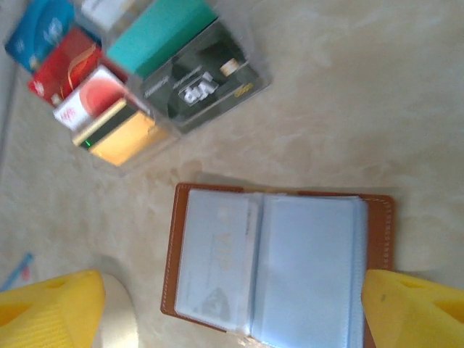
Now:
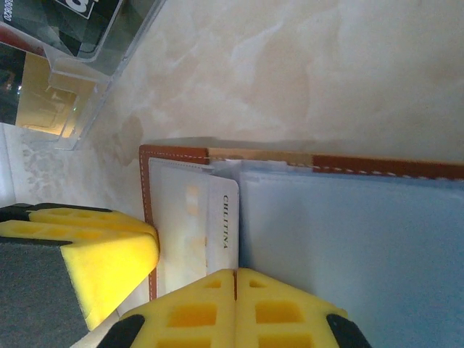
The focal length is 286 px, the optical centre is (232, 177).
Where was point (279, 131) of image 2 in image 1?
[294, 176]
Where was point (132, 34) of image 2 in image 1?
[210, 117]
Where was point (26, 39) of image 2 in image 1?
[146, 106]
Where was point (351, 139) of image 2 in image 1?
[325, 181]
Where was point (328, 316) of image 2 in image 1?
on the gripper
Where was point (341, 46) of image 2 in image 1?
[324, 147]
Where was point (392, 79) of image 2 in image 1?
[341, 161]
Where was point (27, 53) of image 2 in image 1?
[139, 112]
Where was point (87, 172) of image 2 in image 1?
[131, 193]
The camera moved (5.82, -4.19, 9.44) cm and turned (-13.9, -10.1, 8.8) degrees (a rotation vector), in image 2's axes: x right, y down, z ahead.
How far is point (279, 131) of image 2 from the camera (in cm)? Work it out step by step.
Same point in image 1: (294, 176)
Lens distortion: small
Corrected for the turn = (294, 176) rotated by (13.9, 10.1, -8.8) degrees = (346, 88)
Parallax in x = 346 - 279 = 67 px
Pixels from centre = 346 - 232 = 114 px
Depth = (focal length * move right - pixels from centre * move ahead) / parallax = (286 * 5.82 - 114 * 9.44) / 67 = (1664.52 - 1076.16) / 67 = 588.36 / 67 = 8.8 cm
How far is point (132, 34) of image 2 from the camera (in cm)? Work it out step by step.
Same point in image 1: (210, 117)
Lens distortion: small
Corrected for the turn = (210, 117) rotated by (13.9, 10.1, -8.8) degrees = (246, 40)
Parallax in x = 246 - 132 = 114 px
Pixels from centre = 246 - 232 = 14 px
Depth = (focal length * move right - pixels from centre * move ahead) / parallax = (286 * 5.82 - 14 * 9.44) / 114 = (1664.52 - 132.16) / 114 = 1532.36 / 114 = 13.4 cm
